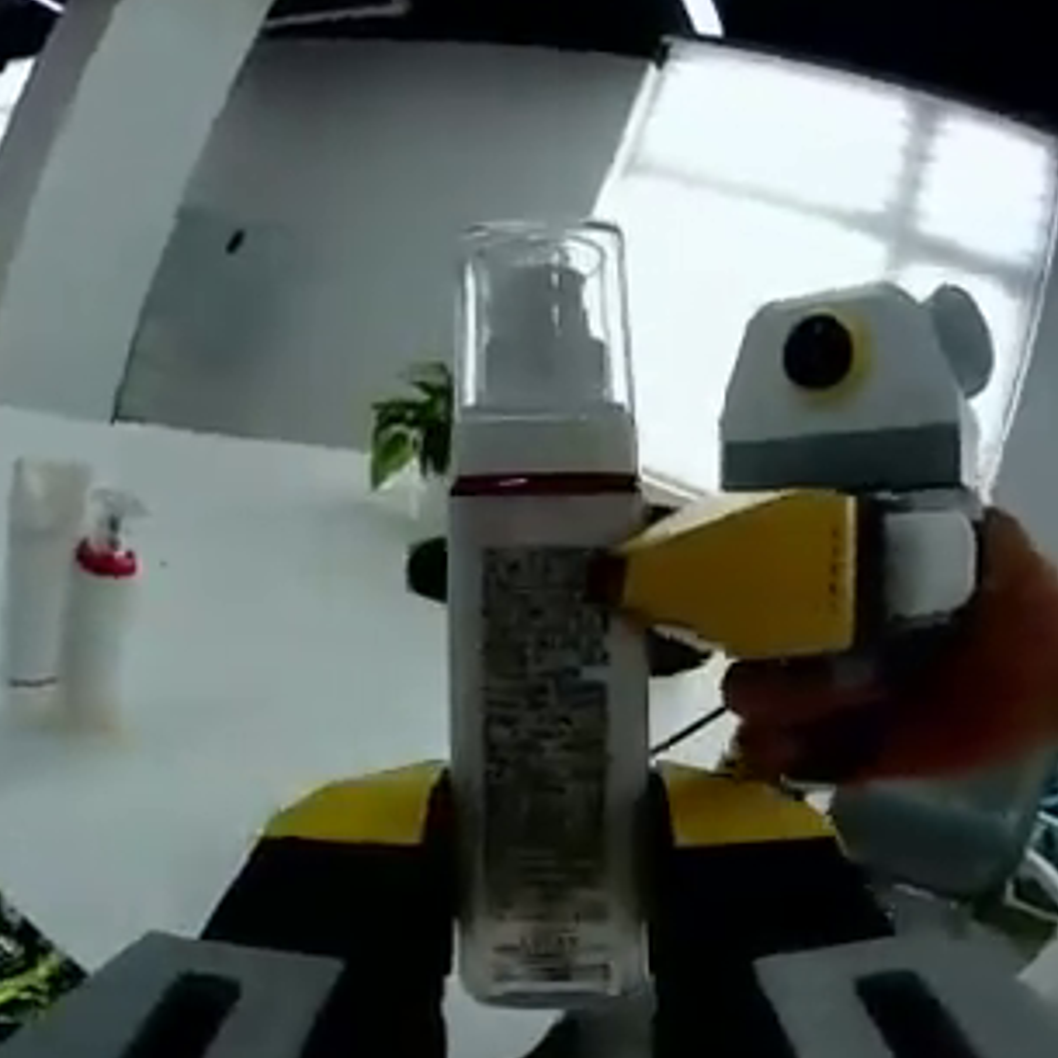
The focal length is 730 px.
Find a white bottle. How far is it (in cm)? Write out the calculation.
Location: (546, 698)
Edge pixels: (449, 615), (622, 615)
Span in the image = 622 − 449 = 173 px
True span ≈ 2.4 cm
Depth = focal length × true span ÷ span in the image = 730 × 2.4 ÷ 173 = 10.1 cm
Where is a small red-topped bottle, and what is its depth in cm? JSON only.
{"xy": [102, 601], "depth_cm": 40.6}
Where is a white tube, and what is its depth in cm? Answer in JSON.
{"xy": [39, 574], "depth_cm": 36.9}
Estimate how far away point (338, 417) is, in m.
3.124
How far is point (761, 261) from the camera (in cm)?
264.4
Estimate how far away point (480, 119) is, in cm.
304.6
